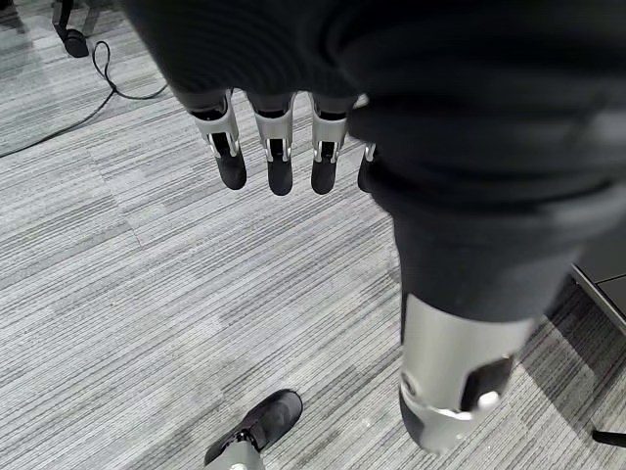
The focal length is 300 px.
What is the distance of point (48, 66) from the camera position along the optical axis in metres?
0.774

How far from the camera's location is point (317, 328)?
617mm

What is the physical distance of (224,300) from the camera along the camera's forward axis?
62.2 centimetres

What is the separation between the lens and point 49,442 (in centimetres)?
50.3

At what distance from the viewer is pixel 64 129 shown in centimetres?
71.5

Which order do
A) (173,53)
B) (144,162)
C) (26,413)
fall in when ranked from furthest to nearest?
(144,162) → (26,413) → (173,53)

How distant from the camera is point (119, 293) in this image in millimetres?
599

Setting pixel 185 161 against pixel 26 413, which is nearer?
pixel 26 413

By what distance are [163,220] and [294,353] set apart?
15.78 inches

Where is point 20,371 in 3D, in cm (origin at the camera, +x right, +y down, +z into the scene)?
(-52.7, 20.8, 53.0)

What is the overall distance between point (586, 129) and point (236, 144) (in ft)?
0.455

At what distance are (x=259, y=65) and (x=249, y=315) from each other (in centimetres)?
59.2

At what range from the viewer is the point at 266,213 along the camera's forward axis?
69.9 centimetres

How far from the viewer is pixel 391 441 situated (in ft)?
1.846

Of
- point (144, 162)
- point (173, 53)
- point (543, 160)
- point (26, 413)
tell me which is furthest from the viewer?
point (144, 162)

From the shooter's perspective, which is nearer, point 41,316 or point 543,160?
point 543,160

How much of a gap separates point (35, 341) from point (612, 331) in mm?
1246

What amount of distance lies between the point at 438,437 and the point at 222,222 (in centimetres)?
64.9

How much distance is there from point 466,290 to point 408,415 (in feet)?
0.184

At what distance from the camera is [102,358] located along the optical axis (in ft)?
1.827

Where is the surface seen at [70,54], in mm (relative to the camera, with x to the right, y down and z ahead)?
(-667, -536, 808)

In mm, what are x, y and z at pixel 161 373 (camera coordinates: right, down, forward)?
(-290, 221, 563)
